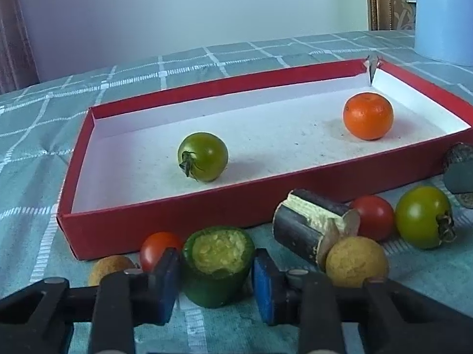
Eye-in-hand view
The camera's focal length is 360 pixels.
Sharing only one half of the picture, right or left, which half would mostly leave out the orange at <368, 115>?
=> Left
After turning this image a quarter turn clockwise, is the green tomato at <203, 157> above or below the orange at <368, 115>?
=> Above
